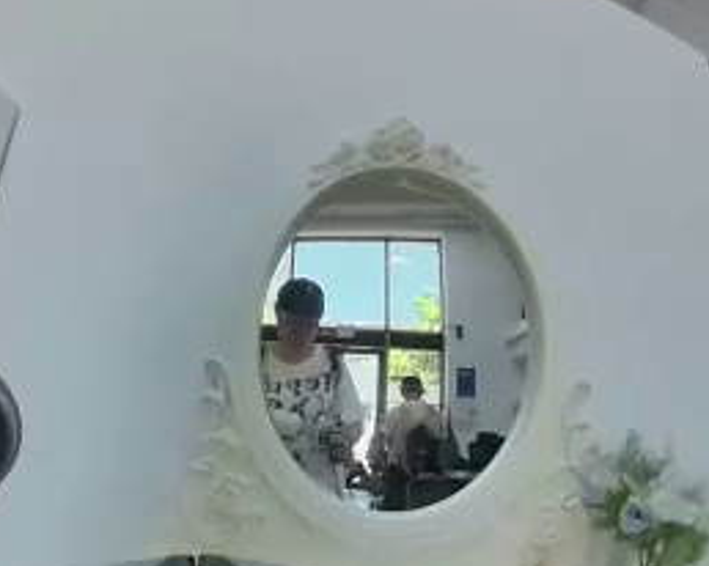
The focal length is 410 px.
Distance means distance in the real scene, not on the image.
Say how far the point at x=114, y=171 is from the point at x=399, y=223.
=> Around 59.4 cm
Measure how far the point at x=6, y=34 and the point at x=237, y=548 are from each other.
=> Around 162.5 cm
What's the distance to the point at x=399, y=429 from the camera position?
=> Around 67.2 cm
Looking at this photo, what's the depth of the point at x=114, y=171?
=> Around 78.5 cm
Need depth of the point at x=306, y=383 from the camera.
=> Around 67.9 cm
Checking: how far is the point at x=399, y=223 from my camera right now?
=> Around 76.9 cm
What distance is the point at x=237, y=548 from the camera at?
=> Around 55.9 cm
How far off is the point at x=564, y=487 from whoever took this picture?
=> Around 60.6 cm
